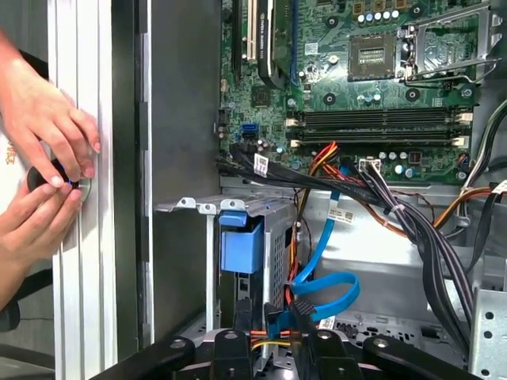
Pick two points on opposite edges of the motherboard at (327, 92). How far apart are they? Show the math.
True span ≈ 24.7 cm
Endpoints: (220, 92), (478, 92)
Apparent span = 478 - 220 = 258 px
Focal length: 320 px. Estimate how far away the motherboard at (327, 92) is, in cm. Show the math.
Depth = focal length * true span / apparent span = 320 * 24.7 / 258 = 30.6 cm
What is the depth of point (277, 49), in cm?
26.8
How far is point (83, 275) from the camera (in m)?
0.466
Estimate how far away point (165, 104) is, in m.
0.249
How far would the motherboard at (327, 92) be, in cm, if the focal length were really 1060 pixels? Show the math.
Depth = focal length * true span / apparent span = 1060 * 24.7 / 258 = 101.5 cm
